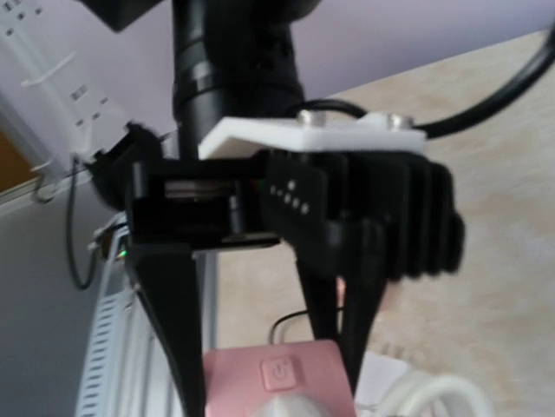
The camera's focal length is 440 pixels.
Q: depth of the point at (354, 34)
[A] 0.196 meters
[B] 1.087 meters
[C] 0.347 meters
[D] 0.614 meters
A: D
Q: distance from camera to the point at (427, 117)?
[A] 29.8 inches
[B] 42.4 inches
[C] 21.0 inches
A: C
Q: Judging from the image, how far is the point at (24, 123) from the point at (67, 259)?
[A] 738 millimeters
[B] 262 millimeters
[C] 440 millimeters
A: B
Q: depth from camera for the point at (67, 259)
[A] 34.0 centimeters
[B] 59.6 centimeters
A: B
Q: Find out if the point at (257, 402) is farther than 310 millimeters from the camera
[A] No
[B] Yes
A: A
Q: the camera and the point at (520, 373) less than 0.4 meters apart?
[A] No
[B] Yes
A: B
